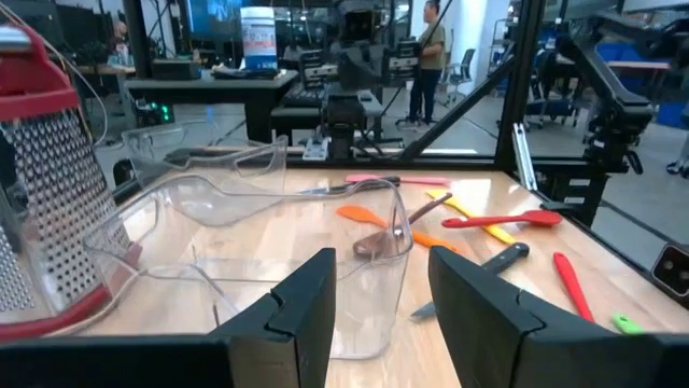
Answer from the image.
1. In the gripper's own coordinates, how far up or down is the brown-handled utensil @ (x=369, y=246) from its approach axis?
Down 158 millimetres.
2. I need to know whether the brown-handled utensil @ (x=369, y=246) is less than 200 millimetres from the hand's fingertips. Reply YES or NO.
NO.
